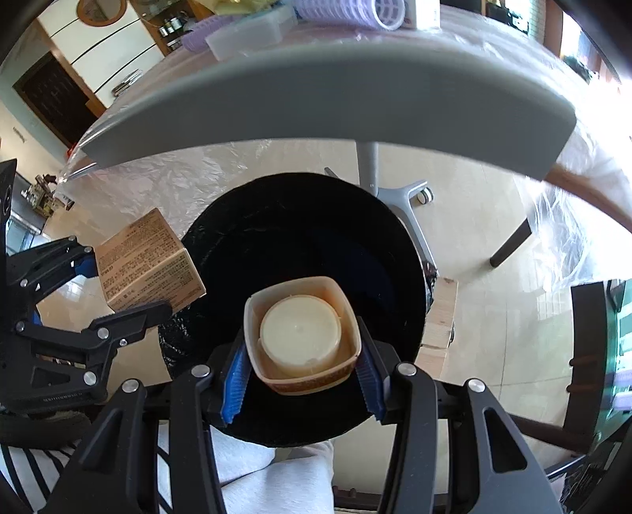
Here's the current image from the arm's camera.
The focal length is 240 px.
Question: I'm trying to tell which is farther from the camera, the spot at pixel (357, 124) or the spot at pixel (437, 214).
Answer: The spot at pixel (437, 214).

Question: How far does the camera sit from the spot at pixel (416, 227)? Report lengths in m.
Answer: About 0.668 m.

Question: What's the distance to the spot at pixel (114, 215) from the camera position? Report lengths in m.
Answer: About 0.295 m.

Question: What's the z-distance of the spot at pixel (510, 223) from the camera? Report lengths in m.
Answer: About 0.734 m.

